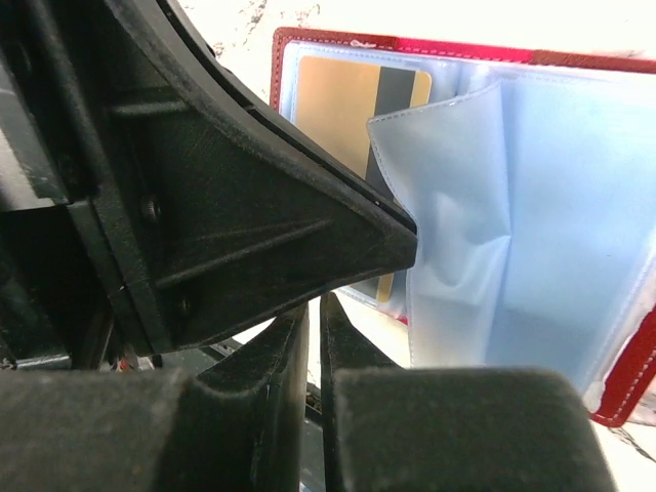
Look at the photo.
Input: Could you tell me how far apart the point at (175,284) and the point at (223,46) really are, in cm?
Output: 13.4 centimeters.
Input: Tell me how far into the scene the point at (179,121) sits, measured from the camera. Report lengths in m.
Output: 0.083 meters.
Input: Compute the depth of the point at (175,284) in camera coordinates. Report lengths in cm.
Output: 10.3 centimeters.
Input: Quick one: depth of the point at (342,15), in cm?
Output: 14.5 centimeters.
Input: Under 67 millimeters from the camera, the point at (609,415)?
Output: No.
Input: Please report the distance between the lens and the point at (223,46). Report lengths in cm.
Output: 18.8 centimeters.
